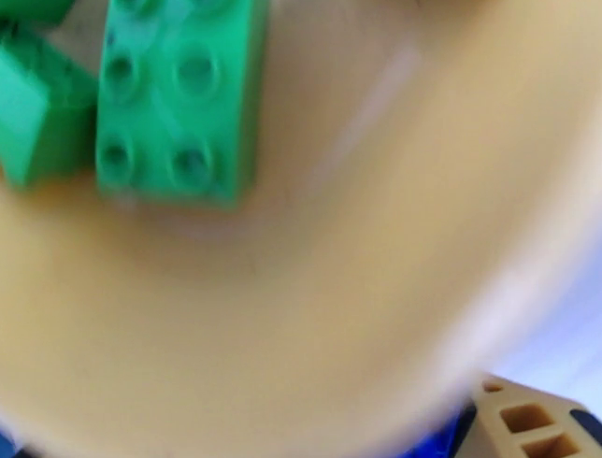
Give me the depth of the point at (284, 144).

It's roughly 8.3 cm from the lens.

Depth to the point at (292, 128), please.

The camera is 8.3 cm from the point at (292, 128).

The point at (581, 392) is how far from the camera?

Somewhere near 9.9 cm.

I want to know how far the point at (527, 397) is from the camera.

Roughly 6.7 cm.

